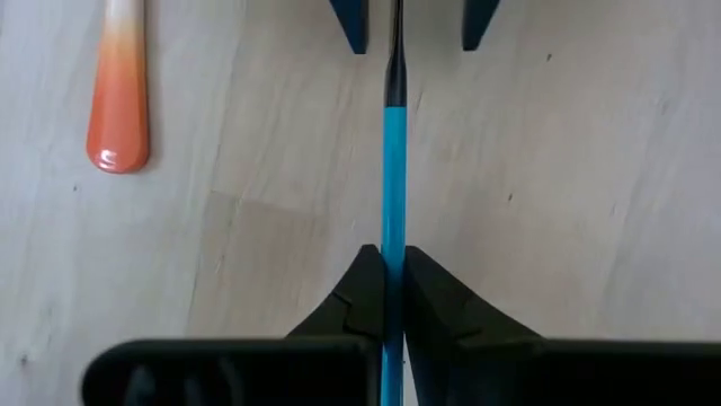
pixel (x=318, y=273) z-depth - 12.7 cm.
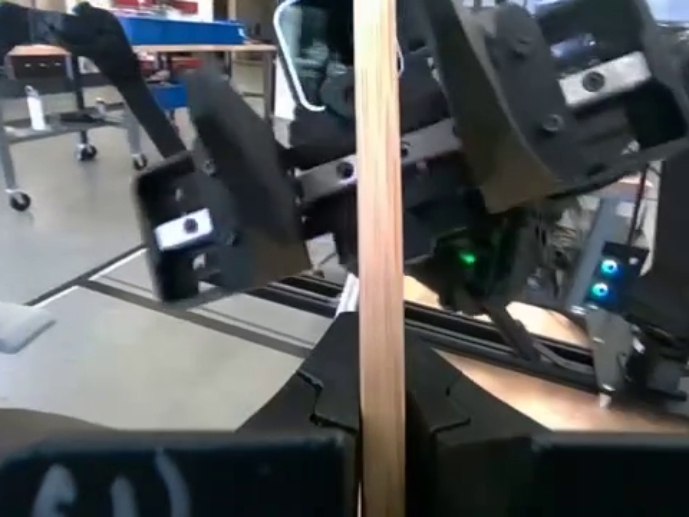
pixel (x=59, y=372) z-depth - 167.2 cm.
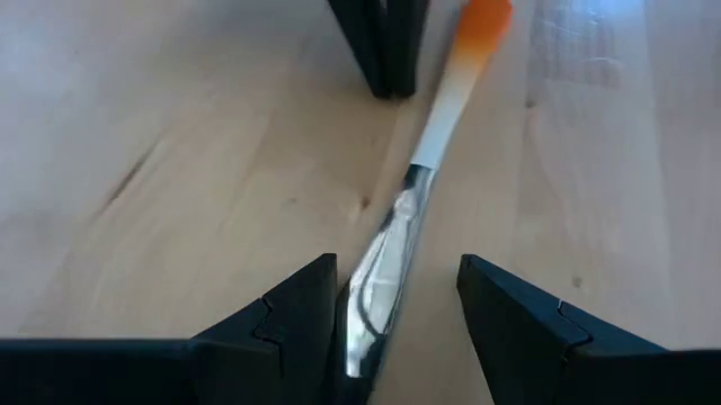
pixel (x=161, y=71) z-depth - 16.1 cm.
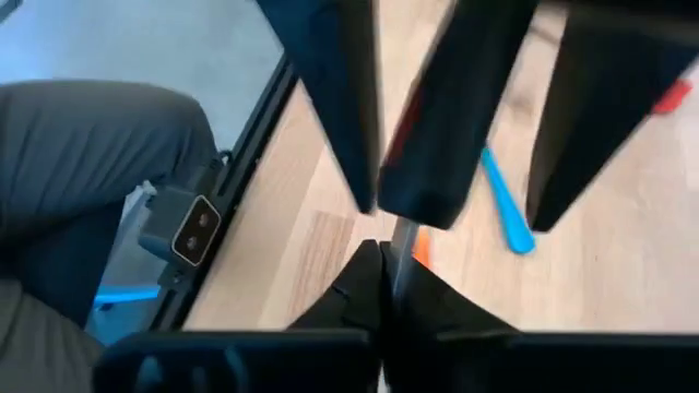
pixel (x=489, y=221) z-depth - 29.6 cm.
